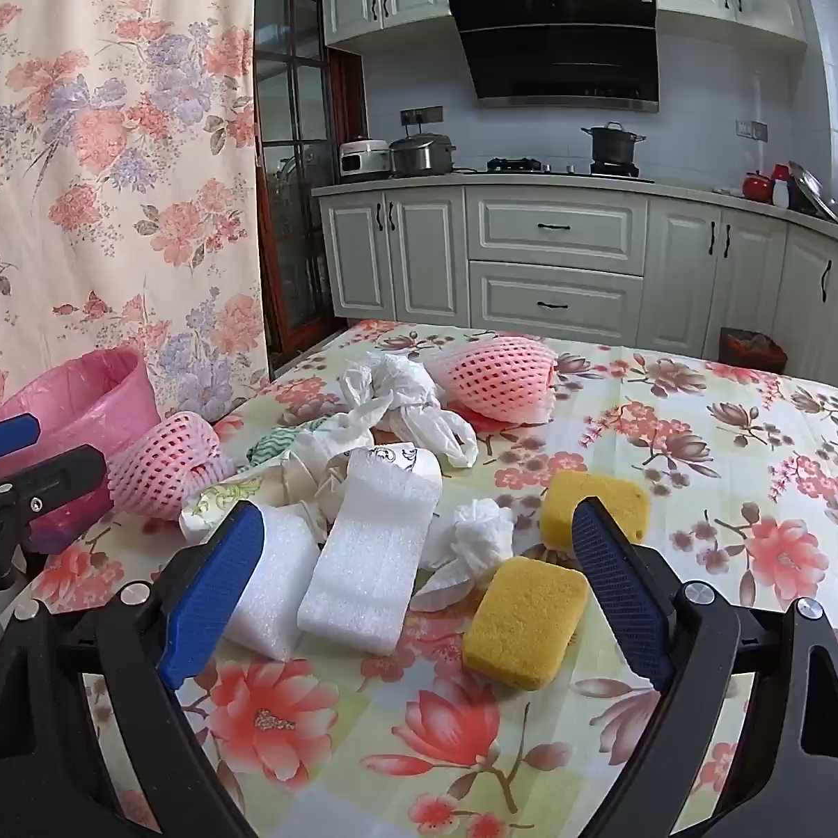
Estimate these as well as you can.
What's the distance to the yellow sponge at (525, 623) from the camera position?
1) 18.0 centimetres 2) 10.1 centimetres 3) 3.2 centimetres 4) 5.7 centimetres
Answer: 1
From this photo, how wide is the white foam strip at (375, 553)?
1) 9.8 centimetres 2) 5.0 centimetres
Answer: 2
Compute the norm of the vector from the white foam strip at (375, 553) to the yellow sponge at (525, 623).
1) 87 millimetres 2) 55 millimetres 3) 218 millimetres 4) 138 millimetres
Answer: 1
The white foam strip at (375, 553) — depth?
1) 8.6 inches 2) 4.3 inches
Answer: 1
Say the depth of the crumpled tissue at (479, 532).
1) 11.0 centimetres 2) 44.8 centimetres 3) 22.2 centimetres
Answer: 3
